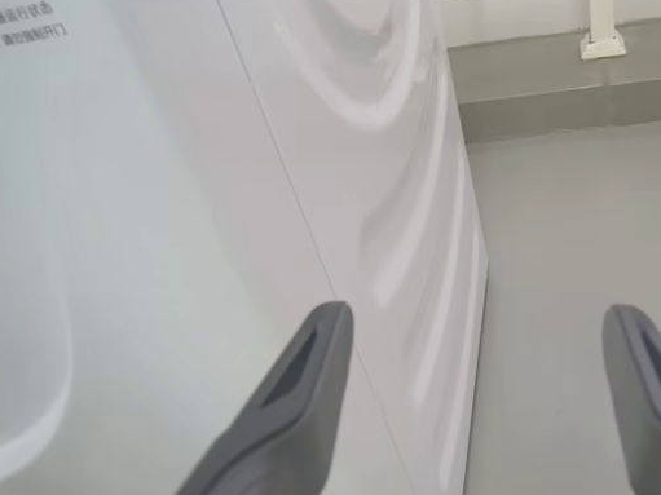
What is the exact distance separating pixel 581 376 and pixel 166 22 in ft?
1.745

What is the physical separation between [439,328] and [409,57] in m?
0.211

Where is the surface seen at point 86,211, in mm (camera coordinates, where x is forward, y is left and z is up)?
(242, 84, 12)

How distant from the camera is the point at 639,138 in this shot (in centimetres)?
91.4

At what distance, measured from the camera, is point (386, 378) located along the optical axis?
365 mm

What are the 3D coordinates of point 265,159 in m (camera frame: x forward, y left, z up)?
(0.259, 0.024, 0.034)

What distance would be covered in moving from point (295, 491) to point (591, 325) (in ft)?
2.089

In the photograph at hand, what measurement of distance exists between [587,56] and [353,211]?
0.855 meters

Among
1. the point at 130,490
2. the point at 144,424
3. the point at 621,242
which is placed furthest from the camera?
the point at 621,242

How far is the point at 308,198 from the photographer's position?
0.953 ft

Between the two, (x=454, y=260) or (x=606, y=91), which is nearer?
(x=454, y=260)

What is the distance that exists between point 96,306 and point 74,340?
27 millimetres

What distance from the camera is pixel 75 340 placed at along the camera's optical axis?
0.291 meters

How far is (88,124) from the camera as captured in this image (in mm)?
218

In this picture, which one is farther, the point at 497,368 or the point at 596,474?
the point at 497,368

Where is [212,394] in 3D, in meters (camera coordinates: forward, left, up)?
(0.293, 0.051, -0.065)

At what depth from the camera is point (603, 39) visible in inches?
39.80

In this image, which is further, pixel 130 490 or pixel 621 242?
pixel 621 242

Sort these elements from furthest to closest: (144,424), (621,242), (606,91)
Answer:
(606,91), (621,242), (144,424)

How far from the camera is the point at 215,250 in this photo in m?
0.238

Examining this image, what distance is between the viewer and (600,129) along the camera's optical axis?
96.6 cm

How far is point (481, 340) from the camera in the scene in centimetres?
68.5

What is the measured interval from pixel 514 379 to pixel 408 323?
0.870ft
